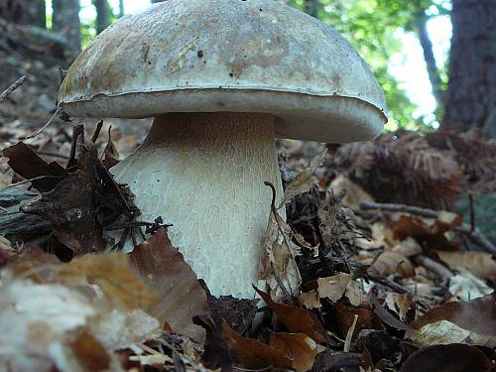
Q1. Check whether the mushroom stem at (209, 191) measures more than 30 millimeters from side to side. Return a boolean.
A1. True

Q2. Say which is nearer to the lens: the twig at (462, 228) or the mushroom stem at (209, 191).
A2. The mushroom stem.

